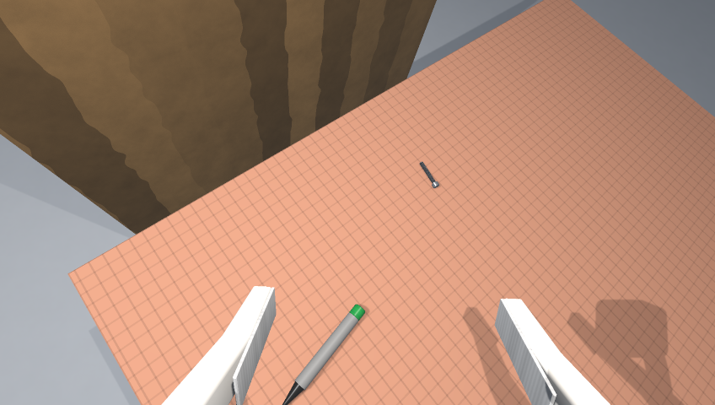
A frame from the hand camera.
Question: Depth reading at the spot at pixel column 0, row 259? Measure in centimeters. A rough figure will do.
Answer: 96

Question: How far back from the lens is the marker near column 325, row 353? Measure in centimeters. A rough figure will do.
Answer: 37

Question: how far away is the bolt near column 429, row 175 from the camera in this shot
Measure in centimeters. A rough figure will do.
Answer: 49

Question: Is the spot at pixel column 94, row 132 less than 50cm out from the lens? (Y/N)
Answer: N.

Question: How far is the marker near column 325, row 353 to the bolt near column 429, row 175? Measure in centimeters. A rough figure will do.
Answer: 26

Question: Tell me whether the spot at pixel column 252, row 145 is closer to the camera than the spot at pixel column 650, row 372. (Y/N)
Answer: N.

